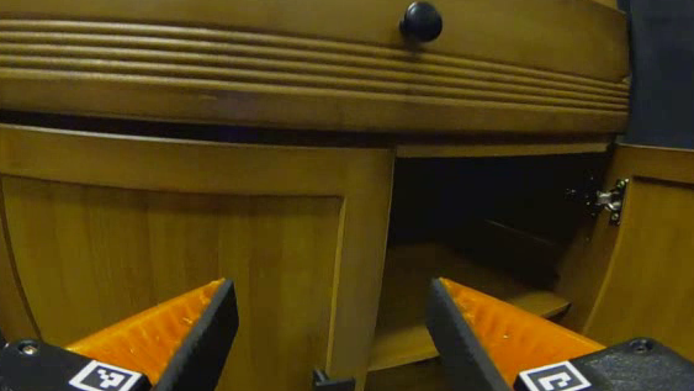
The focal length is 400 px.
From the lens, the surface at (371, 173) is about 0.239 m away.
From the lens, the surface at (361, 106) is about 0.211 m away.
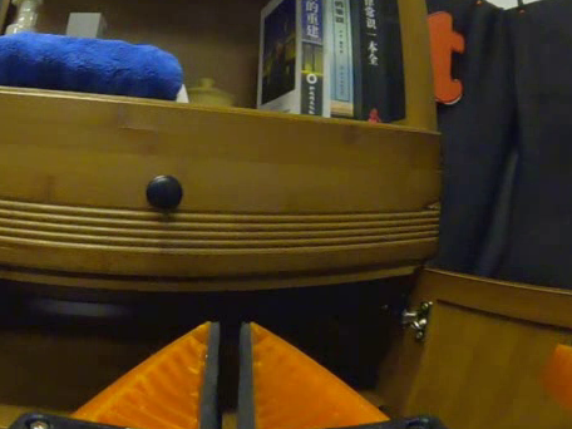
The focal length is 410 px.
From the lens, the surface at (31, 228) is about 0.237 m away.
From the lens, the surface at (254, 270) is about 0.306 m away.
